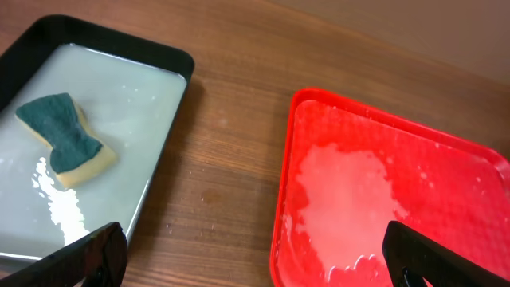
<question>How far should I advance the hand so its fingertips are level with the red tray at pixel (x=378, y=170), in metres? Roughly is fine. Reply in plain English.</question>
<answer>The gripper's remaining advance to be level with the red tray at pixel (x=378, y=170) is 0.25 m.</answer>
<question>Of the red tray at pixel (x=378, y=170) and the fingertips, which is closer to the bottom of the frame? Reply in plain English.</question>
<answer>The fingertips are closer to the bottom edge than the red tray at pixel (x=378, y=170).</answer>
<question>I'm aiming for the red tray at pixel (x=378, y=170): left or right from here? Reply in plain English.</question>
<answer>Relative to the end effector, the red tray at pixel (x=378, y=170) falls on the right.</answer>
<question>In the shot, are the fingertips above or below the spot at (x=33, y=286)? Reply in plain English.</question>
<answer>The fingertips appear above the spot at (x=33, y=286) in the shot.</answer>
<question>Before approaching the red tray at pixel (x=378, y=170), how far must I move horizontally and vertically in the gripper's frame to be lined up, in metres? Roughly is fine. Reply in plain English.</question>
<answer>Aligning the claw with the red tray at pixel (x=378, y=170) in the end effector's frame takes 0.18 m to the right and 0.12 m down.</answer>
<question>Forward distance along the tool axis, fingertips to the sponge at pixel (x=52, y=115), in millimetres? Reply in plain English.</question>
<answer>In the gripper's forward direction, the gap from the tips to the sponge at pixel (x=52, y=115) measures 170 mm.</answer>
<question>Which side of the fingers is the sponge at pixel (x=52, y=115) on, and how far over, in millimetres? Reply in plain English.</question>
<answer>I need to move sideways to line up with the sponge at pixel (x=52, y=115), and the move is 202 mm to the left.</answer>
